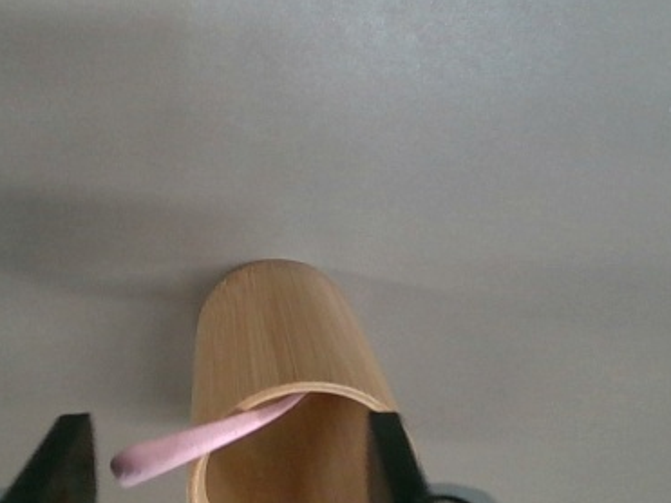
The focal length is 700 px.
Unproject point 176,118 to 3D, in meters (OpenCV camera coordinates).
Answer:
(-0.074, -0.062, 0.317)

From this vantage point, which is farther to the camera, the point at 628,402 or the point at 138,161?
the point at 628,402

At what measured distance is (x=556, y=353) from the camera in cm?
39.0

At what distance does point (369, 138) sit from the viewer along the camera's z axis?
0.335 m

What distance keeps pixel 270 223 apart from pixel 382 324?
0.080 meters

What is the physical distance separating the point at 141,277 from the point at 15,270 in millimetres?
61

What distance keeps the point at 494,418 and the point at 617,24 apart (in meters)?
0.213

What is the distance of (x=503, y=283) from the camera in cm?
37.1

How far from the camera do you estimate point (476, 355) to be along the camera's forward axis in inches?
15.09

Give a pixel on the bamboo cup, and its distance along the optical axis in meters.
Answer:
(283, 447), 0.328 meters

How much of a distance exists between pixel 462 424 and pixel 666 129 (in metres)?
0.186

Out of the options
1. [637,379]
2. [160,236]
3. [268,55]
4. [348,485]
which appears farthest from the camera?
[637,379]

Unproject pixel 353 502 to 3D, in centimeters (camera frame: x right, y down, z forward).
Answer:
(0.6, 9.6, 28.0)

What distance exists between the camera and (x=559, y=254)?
14.59 inches

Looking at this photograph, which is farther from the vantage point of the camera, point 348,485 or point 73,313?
point 73,313

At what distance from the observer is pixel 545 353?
38.9cm

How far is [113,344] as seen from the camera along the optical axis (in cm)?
34.9

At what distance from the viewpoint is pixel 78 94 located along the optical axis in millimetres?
307
